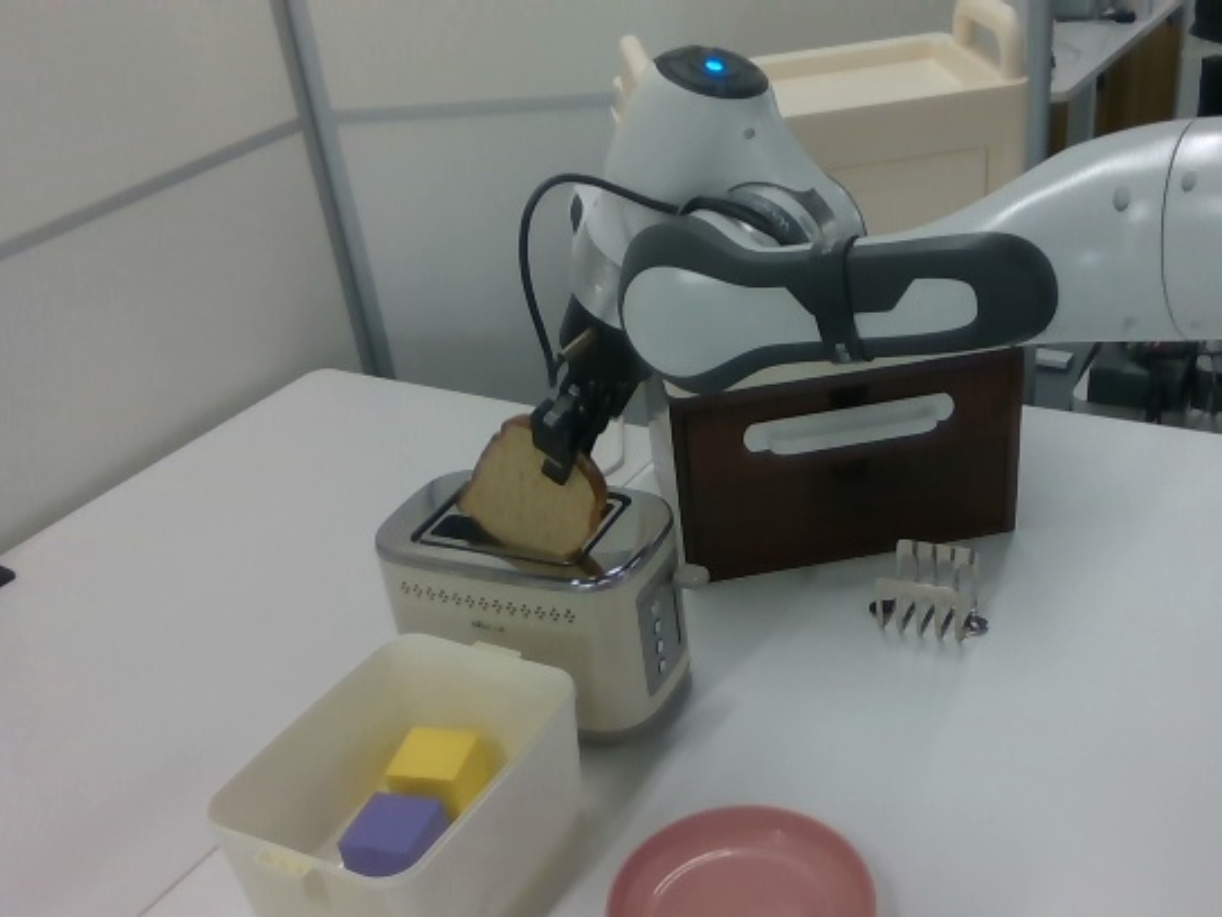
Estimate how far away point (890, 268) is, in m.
0.703
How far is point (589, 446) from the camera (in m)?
1.073
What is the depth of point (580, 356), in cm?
95.6
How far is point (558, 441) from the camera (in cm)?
98.2
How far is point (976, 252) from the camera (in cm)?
68.2
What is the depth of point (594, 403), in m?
0.998
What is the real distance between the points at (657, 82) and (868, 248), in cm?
19.1
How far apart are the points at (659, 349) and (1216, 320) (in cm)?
29.7
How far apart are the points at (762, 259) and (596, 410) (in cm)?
28.6
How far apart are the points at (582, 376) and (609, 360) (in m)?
0.027
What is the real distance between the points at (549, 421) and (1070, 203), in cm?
42.0
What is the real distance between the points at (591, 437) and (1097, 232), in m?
0.489
